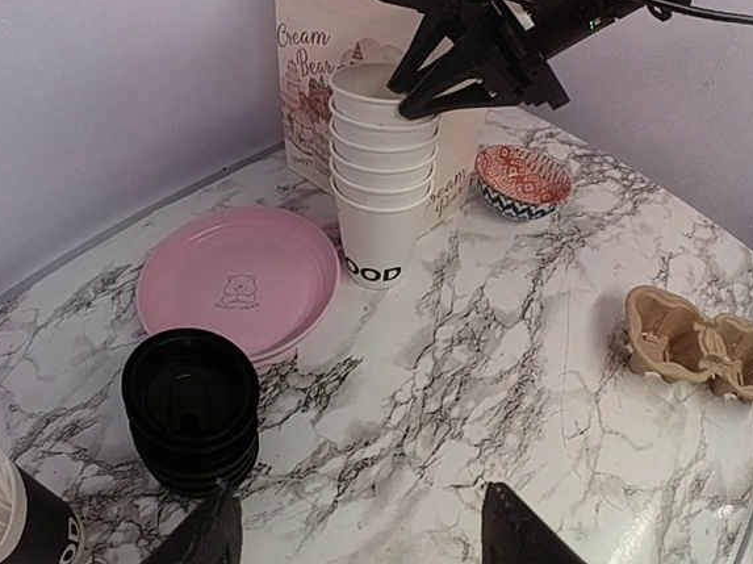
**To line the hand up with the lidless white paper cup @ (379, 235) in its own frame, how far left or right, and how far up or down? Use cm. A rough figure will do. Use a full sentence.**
In the gripper's own frame, pointing the fingers straight at the lidless white paper cup @ (379, 235) calls for a shift of 2 cm to the right and 4 cm down.

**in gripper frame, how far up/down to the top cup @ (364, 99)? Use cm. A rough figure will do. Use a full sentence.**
For the arm to point straight at the top cup @ (364, 99), its up/down shift in the gripper frame is 8 cm up.

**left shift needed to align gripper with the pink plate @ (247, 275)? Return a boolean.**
true

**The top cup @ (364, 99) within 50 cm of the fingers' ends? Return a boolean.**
true

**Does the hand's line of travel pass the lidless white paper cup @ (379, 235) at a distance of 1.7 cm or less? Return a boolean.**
false

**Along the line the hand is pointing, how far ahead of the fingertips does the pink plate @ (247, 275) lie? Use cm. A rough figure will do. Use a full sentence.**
The along-axis distance from the fingertips to the pink plate @ (247, 275) works out to 34 cm.

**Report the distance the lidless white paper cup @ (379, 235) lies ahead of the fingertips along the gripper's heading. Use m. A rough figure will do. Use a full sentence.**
The gripper's remaining advance to be level with the lidless white paper cup @ (379, 235) is 0.30 m.

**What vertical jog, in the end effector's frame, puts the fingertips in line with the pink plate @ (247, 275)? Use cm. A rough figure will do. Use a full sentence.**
The up/down move of the end effector in its own frame that lines it up with the pink plate @ (247, 275) is 9 cm down.

